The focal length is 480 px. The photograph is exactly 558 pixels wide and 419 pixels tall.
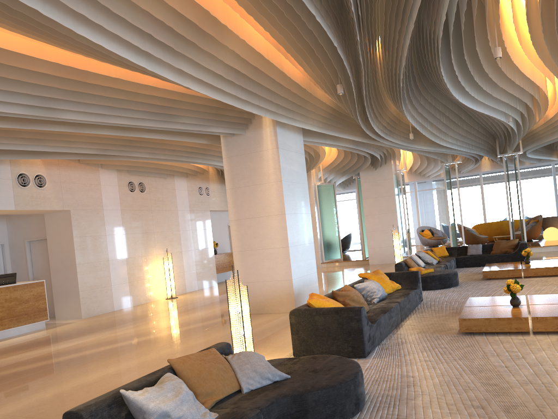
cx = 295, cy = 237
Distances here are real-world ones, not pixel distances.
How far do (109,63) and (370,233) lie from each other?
44.2 feet

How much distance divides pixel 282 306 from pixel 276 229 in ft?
4.84

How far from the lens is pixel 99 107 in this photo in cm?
725

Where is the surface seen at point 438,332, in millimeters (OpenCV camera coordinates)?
(1855, 1235, 6285)

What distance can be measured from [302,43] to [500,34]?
13.8ft

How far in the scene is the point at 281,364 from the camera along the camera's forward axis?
441cm

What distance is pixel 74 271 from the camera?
37.7ft

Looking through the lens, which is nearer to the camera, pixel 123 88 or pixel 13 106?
pixel 13 106

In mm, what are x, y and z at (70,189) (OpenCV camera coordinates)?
(-5368, -1136, 11491)

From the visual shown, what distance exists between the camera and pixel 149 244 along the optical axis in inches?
544

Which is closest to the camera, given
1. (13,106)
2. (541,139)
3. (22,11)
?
(22,11)

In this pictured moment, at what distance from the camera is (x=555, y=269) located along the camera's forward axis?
33.1 ft

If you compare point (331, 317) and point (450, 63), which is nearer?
point (331, 317)

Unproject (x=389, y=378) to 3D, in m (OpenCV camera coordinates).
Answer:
(0.90, 1.35, 4.63)

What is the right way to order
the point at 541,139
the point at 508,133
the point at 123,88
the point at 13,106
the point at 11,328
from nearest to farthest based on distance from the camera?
1. the point at 13,106
2. the point at 123,88
3. the point at 11,328
4. the point at 541,139
5. the point at 508,133

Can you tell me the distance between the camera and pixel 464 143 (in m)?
14.8

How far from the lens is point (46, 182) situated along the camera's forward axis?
10.9 meters

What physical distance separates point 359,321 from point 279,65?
3998mm

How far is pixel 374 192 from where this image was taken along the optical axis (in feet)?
59.6

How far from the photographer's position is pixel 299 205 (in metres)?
9.77

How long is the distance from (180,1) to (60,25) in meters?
1.18

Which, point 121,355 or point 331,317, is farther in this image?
point 121,355

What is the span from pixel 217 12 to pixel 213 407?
13.6ft
